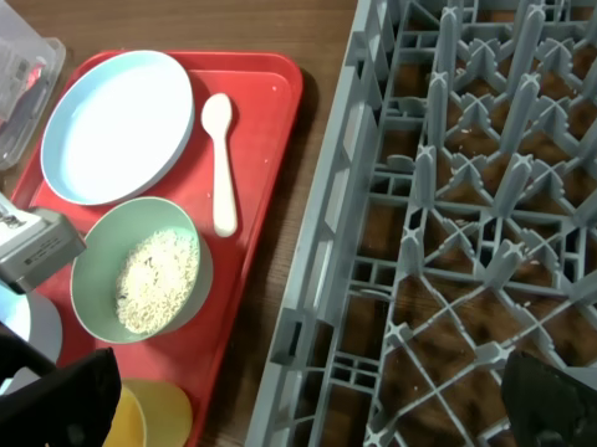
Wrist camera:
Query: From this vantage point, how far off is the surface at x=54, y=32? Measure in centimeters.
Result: The camera is 55.3 cm from the surface at x=54, y=32.
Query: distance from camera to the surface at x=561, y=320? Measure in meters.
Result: Maybe 0.259 m.
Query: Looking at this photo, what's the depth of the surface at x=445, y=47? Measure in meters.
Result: 0.282 m from the camera.
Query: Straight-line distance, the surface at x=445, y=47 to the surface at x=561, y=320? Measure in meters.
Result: Close to 0.203 m.
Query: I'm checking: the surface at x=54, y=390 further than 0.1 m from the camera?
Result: No
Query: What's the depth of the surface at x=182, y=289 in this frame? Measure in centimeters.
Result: Approximately 33.8 cm.
